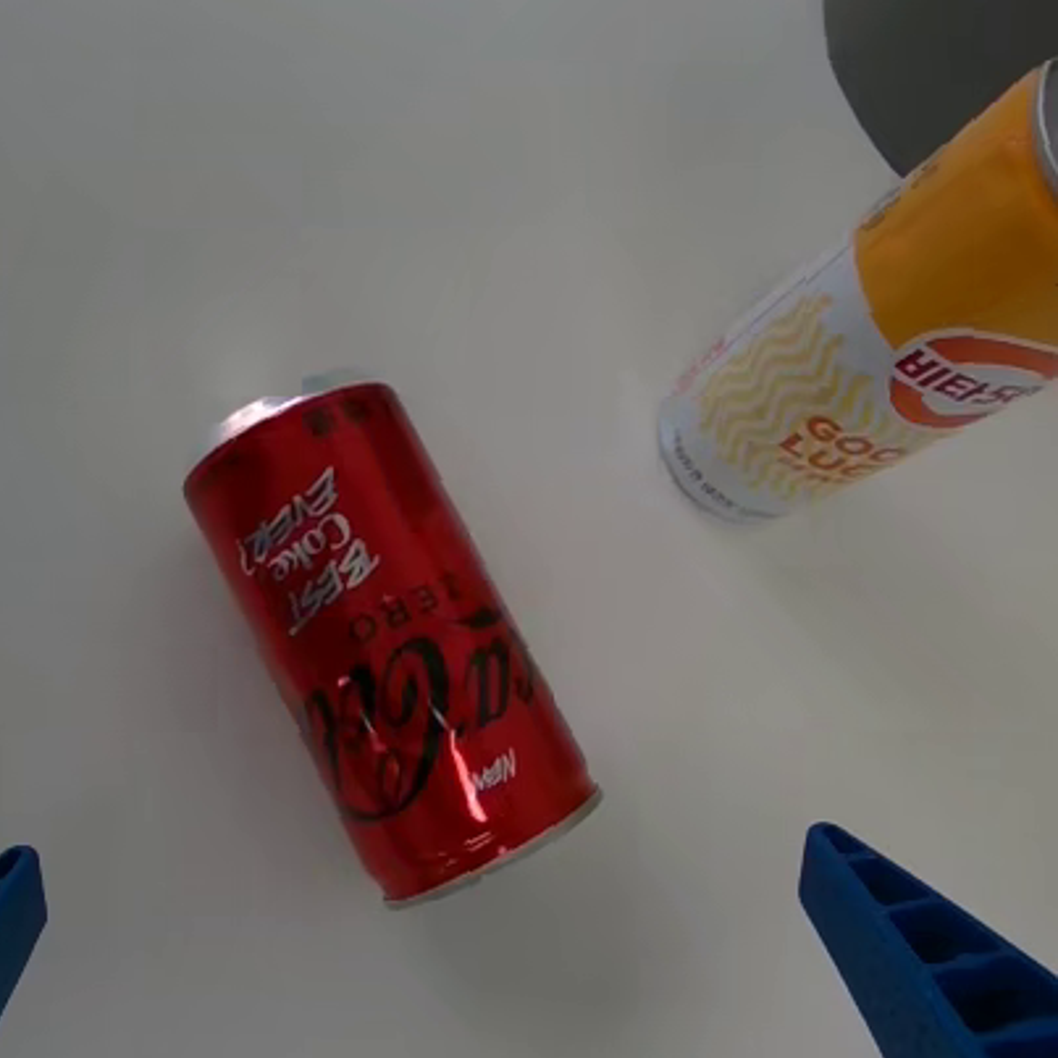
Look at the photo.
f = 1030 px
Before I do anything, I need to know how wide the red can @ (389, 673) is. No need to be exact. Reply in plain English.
Around 0.05 m across.
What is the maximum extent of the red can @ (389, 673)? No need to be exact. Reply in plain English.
I'd guess 0.10 m.
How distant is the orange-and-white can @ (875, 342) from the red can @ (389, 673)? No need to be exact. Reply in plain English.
About 0.12 m apart.
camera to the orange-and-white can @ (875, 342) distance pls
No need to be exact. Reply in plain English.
It's 0.21 m away.
